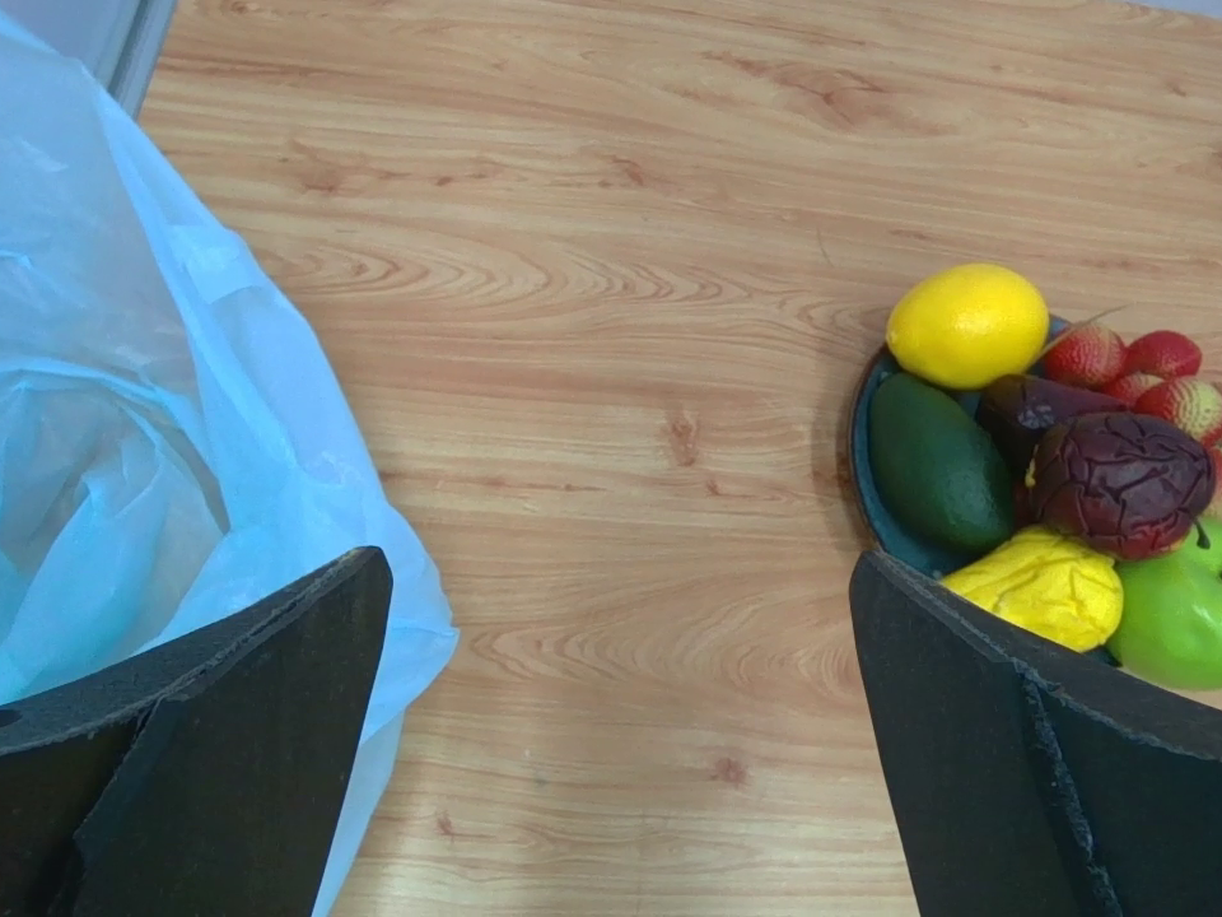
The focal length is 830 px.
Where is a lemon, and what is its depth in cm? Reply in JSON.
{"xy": [968, 326], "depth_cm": 40.8}
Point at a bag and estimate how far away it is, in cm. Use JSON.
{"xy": [28, 422], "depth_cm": 35.7}
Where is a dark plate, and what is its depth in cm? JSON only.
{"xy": [861, 468], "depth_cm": 42.8}
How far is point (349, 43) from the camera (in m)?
0.516
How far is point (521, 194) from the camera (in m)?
0.492
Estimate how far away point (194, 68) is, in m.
0.491
